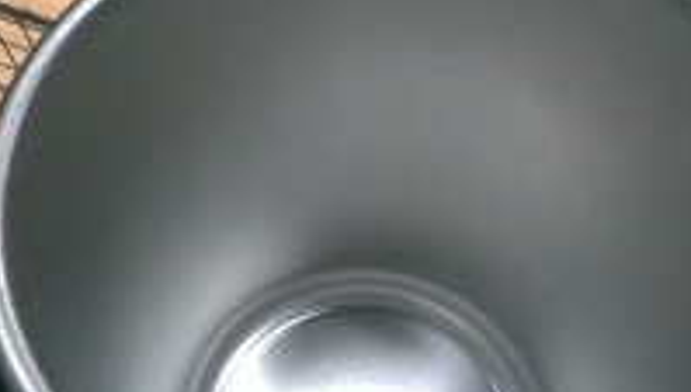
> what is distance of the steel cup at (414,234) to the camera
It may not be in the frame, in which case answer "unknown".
It's about 12.2 cm away.
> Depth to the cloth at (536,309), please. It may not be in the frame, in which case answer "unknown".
unknown
